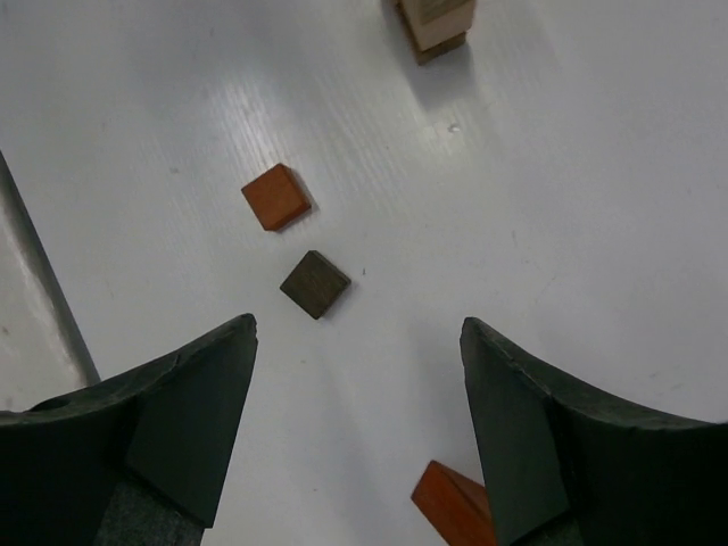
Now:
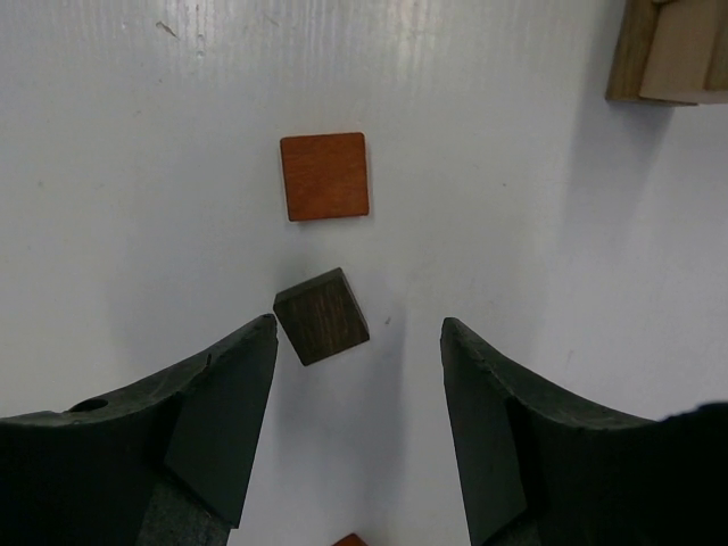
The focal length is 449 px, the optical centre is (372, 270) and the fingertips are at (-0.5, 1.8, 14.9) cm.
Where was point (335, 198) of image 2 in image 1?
[281, 205]
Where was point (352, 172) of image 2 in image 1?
[284, 187]
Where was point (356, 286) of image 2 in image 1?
[329, 256]
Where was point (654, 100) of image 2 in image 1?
[438, 48]
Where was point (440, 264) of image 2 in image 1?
[377, 219]
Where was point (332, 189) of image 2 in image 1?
[278, 201]
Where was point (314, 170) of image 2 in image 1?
[264, 196]
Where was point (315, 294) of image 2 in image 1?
[299, 269]
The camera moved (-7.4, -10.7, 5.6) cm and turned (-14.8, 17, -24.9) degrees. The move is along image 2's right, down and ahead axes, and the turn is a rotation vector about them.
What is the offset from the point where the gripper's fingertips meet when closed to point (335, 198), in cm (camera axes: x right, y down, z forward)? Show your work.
Match in image 1: (281, 205)
Lens distortion: small
With the camera's turn undone = (281, 205) rotated by (14.8, -17, 24.9) degrees = (190, -5)
Parallax in y = -5 - 198 = -203 px
Pixels from centre = -5 - 270 = -275 px
Depth = (focal length * move down - pixels from centre * move ahead) / parallax = (449 * (-10.7) - (-275) * 5.6) / (-203) = (-4804.3 - (-1540)) / (-203) = -3264.3 / (-203) = 16.1 cm
Right of the camera = (x - centre x) * depth / focal length = (335 - 372) * 16.1 / 449 = -1.3 cm
Down from the camera = (y - centre y) * depth / focal length = (198 - 270) * 16.1 / 449 = -2.6 cm
Offset = (right, down, depth) - fingertips = (-1.3, -2.6, 16.1) - (-0.5, 1.8, 14.9) = (-0.8, -4.4, 1.2) cm
Between the fingers? no
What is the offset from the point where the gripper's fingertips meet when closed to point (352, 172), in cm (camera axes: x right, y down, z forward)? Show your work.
Match in image 1: (284, 187)
Lens distortion: small
With the camera's turn undone = (284, 187) rotated by (14.8, -17, 24.9) degrees = (202, -24)
Parallax in y = -24 - 172 = -196 px
Pixels from centre = -24 - 270 = -294 px
Depth = (focal length * move down - pixels from centre * move ahead) / parallax = (449 * (-10.7) - (-294) * 5.6) / (-196) = (-4804.3 - (-1646.4)) / (-196) = -3157.9 / (-196) = 16.1 cm
Right of the camera = (x - centre x) * depth / focal length = (352 - 372) * 16.1 / 449 = -0.7 cm
Down from the camera = (y - centre y) * depth / focal length = (172 - 270) * 16.1 / 449 = -3.5 cm
Offset = (right, down, depth) - fingertips = (-0.7, -3.5, 16.1) - (-0.5, 1.8, 14.9) = (-0.2, -5.3, 1.2) cm
Between the fingers? no
